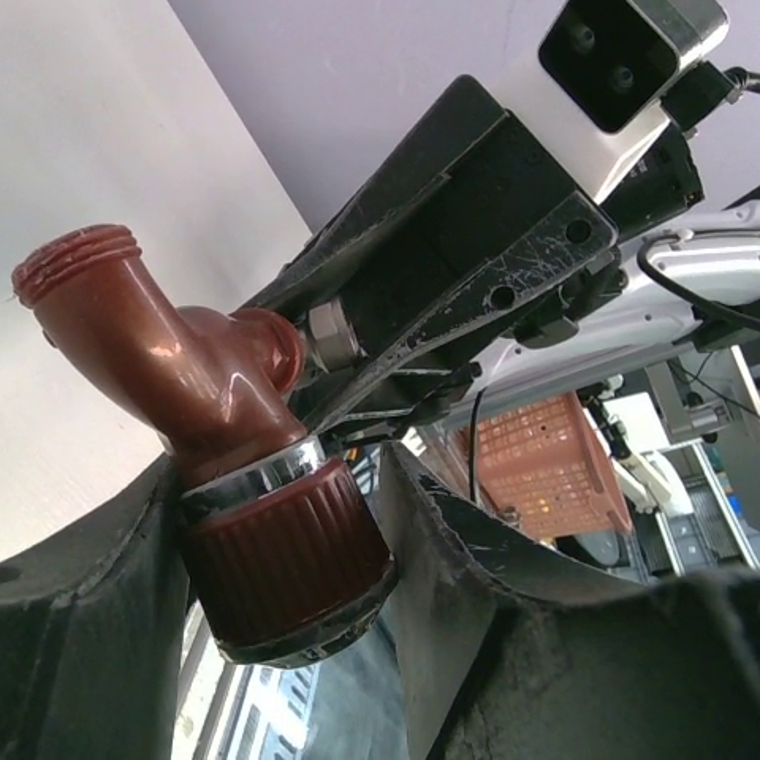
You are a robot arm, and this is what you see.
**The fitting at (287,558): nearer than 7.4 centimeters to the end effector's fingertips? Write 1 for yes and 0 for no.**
1

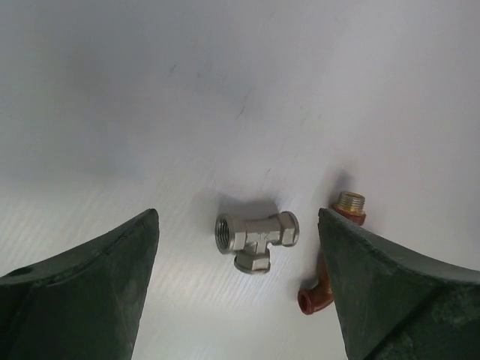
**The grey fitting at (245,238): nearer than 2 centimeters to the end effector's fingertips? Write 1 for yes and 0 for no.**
0

